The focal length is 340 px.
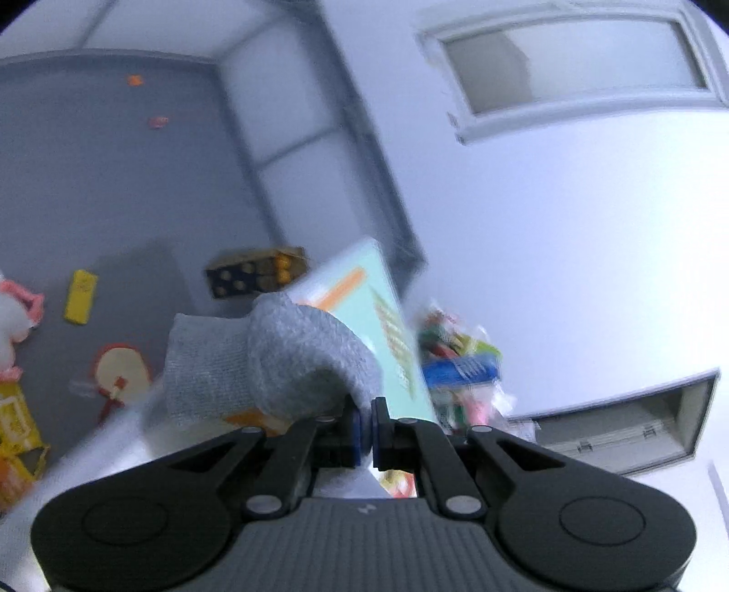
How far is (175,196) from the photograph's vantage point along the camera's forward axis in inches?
37.84

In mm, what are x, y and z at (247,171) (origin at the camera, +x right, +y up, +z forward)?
(-516, 626, 1303)

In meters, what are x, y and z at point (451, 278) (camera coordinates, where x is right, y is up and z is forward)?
(0.344, 0.156, 1.363)

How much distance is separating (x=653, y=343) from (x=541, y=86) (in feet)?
4.15

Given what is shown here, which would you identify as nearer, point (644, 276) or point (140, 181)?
point (140, 181)

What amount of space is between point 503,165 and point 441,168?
0.24m

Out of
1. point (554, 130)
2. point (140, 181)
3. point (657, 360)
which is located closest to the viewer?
point (140, 181)

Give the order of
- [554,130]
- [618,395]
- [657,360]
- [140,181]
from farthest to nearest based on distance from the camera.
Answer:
1. [618,395]
2. [657,360]
3. [554,130]
4. [140,181]

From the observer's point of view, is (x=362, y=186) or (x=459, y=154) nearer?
(x=459, y=154)

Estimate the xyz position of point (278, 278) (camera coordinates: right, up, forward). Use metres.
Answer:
(-0.265, 0.113, 0.982)

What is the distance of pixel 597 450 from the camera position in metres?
1.83

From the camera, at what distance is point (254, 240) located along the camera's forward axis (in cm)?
127.4

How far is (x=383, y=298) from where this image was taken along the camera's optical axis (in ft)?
2.04

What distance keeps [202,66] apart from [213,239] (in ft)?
2.91

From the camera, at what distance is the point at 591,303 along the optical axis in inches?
48.38

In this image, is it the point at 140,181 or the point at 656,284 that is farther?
the point at 656,284

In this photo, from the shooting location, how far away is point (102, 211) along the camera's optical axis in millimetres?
710

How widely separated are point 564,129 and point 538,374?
1.09 metres

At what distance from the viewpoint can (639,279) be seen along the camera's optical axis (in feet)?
3.64

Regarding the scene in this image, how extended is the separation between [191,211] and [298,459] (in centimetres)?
117.6

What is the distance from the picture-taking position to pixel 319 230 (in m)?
1.41

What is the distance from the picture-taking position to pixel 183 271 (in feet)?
3.15

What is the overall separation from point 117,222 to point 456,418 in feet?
3.45
